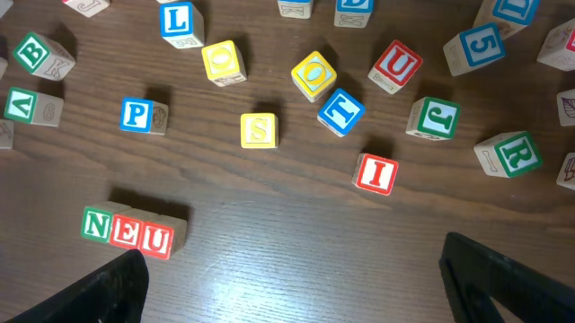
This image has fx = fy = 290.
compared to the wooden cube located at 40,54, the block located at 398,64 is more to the right in this shot.
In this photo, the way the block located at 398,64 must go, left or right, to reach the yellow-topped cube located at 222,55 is left.
